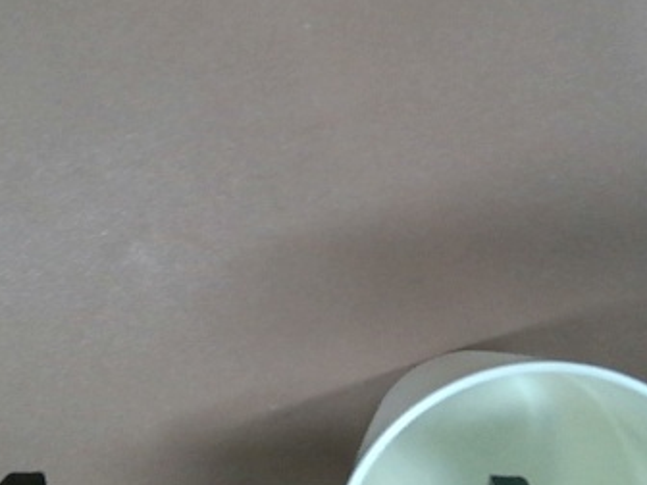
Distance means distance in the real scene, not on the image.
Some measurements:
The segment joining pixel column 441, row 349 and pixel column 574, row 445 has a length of 4 cm.
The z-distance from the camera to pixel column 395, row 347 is 21 cm.
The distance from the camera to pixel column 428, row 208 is 21 cm.
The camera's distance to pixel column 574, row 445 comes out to 20 cm.
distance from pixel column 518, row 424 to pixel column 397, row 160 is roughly 8 cm
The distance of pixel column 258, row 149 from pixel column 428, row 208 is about 5 cm.
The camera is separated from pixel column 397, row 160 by 21 cm.
